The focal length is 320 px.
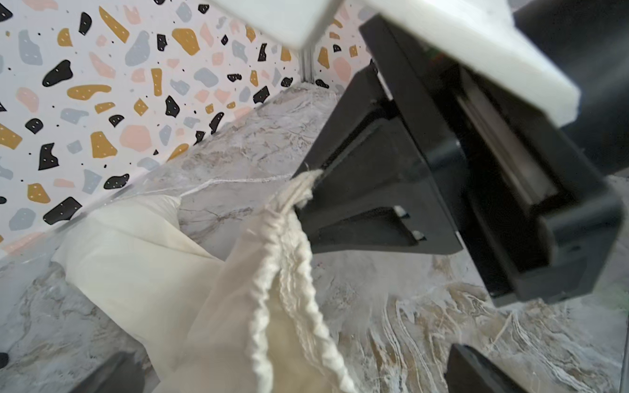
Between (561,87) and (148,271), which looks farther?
(148,271)

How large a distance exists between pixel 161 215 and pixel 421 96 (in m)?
0.405

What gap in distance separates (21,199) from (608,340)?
798mm

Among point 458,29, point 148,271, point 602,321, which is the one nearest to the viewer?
point 458,29

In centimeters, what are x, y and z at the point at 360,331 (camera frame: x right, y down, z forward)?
(5.3, 14.9, 38.4)

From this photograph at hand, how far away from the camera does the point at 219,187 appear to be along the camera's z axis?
22.20 inches

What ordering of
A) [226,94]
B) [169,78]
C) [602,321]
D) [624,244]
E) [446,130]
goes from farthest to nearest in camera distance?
[226,94]
[169,78]
[624,244]
[602,321]
[446,130]

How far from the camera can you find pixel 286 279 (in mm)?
117

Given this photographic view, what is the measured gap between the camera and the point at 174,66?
23.34 inches

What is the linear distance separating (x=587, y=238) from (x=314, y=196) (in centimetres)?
7.9

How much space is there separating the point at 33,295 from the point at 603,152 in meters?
0.593

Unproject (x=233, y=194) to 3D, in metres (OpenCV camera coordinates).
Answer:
(-0.145, -0.003, 0.550)

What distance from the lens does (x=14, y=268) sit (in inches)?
17.80

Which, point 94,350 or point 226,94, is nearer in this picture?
point 94,350

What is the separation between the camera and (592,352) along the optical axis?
0.366 m

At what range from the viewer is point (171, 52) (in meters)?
0.577

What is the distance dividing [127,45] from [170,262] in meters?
0.379

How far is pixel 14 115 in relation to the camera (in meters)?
0.427

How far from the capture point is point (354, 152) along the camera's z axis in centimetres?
11.2

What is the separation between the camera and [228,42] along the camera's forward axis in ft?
2.185

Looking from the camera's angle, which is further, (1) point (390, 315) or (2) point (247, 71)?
(2) point (247, 71)

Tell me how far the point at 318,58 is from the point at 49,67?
595 mm

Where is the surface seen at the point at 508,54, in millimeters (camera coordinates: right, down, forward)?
(39, -27, 65)
